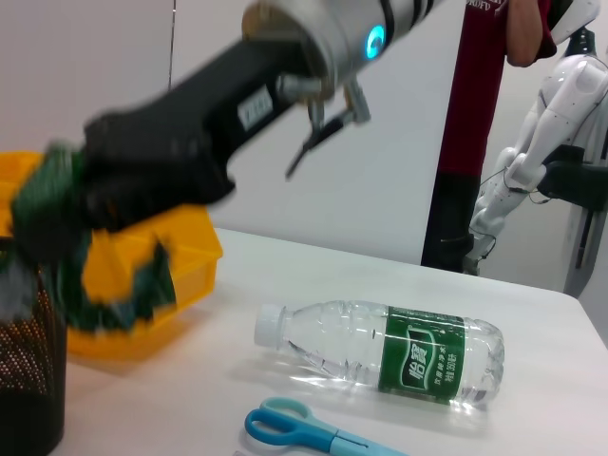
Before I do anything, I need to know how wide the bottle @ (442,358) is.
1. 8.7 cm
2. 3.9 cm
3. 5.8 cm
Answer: 3. 5.8 cm
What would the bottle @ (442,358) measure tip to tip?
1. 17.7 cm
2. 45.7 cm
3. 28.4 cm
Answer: 1. 17.7 cm
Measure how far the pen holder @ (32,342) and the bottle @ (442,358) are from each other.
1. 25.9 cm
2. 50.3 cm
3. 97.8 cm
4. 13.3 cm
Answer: 1. 25.9 cm
